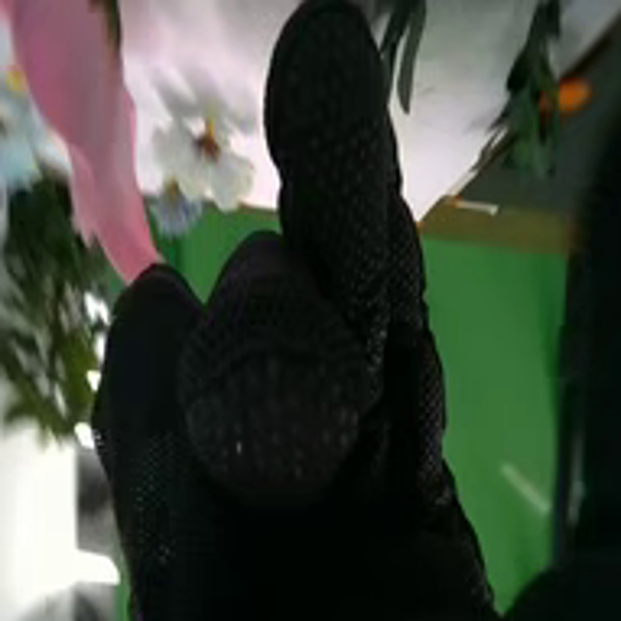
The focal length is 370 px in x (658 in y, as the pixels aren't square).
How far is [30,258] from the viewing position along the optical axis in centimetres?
238.0

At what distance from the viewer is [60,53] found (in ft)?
0.274

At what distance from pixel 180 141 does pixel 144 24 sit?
2.11 inches

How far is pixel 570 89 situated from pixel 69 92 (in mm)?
138

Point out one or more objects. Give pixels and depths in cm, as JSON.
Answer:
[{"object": "white flower", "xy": [206, 160], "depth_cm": 16.4}, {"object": "pink petal", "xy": [76, 82], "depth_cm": 8.5}]

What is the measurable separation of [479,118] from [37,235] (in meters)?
2.938

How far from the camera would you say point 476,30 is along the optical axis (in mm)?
96

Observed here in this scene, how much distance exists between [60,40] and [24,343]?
2941mm

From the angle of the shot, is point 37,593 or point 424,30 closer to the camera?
point 424,30

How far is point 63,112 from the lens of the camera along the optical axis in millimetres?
84

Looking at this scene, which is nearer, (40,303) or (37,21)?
(37,21)

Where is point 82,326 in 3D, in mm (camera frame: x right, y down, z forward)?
(-1624, 66, 2596)

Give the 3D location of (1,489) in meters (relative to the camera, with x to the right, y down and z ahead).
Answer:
(-2.030, 0.662, 2.371)

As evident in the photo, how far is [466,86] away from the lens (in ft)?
0.385

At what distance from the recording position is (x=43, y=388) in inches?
97.15

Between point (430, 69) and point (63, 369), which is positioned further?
point (63, 369)

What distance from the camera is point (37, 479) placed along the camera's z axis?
2.656 metres

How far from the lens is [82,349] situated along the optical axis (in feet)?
8.532
